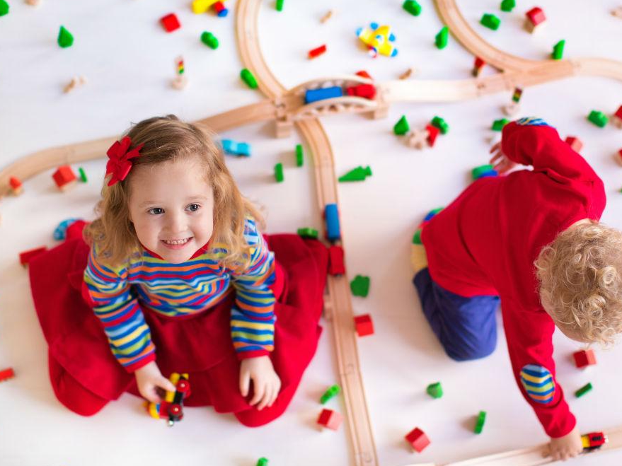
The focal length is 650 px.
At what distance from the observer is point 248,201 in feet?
3.40

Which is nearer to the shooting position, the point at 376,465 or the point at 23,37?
the point at 376,465

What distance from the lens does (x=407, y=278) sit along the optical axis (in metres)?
1.26

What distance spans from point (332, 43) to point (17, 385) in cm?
92

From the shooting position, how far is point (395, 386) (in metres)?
1.19

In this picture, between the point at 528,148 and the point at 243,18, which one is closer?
the point at 528,148

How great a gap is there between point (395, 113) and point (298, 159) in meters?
0.23

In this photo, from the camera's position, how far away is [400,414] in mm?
1174

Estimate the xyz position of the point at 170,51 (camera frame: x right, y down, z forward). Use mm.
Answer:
(-299, -386, 1403)

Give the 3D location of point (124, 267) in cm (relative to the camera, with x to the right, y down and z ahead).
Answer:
(-27, 5, 96)

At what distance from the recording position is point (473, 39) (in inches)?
55.8

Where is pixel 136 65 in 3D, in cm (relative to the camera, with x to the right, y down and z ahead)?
(-37, -35, 139)

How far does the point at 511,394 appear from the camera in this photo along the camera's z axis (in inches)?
46.9

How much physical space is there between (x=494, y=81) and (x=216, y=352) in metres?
0.80

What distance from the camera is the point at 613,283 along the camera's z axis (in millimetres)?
757

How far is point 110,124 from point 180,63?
0.19 meters

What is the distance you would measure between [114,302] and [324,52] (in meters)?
0.70

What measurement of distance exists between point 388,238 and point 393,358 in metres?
0.23

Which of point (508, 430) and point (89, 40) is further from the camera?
point (89, 40)

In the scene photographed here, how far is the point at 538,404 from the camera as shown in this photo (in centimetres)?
99

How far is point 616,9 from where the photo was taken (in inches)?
57.1
